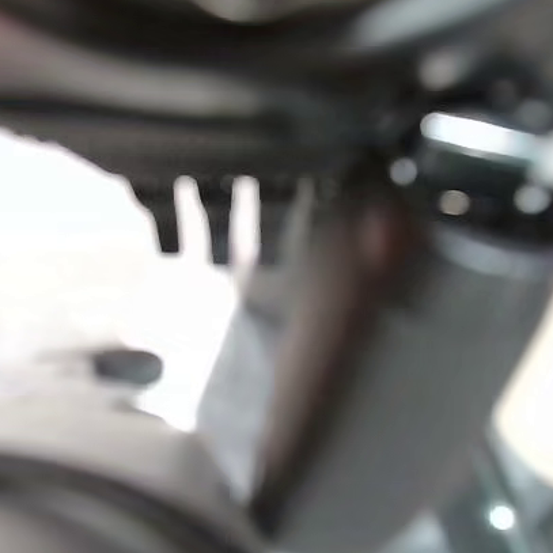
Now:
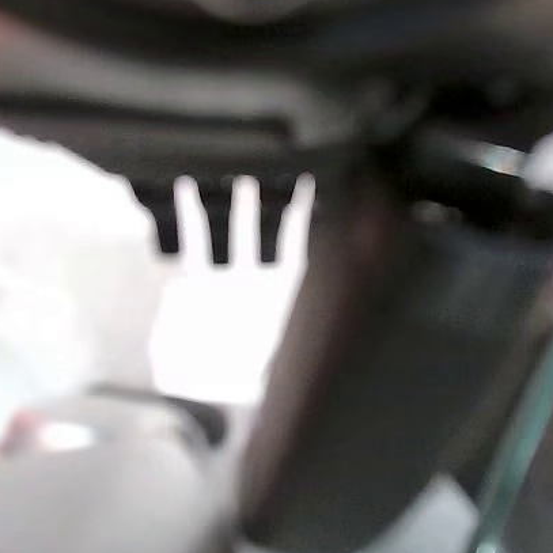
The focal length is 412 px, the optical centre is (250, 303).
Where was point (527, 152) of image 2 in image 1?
on the gripper
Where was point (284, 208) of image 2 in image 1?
on the gripper
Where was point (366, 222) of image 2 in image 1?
on the gripper
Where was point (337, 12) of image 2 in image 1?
on the gripper
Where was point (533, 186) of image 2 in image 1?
on the gripper
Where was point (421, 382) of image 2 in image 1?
on the gripper
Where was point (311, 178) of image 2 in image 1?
on the gripper
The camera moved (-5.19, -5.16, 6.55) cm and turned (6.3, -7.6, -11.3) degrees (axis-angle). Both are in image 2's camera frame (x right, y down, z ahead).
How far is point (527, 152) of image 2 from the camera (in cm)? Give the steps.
Same point in image 1: it moves with the camera, so can't triangulate
Depth ≈ 5.4 cm
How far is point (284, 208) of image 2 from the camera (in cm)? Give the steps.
Same point in image 1: it moves with the camera, so can't triangulate
Depth ≈ 11.5 cm
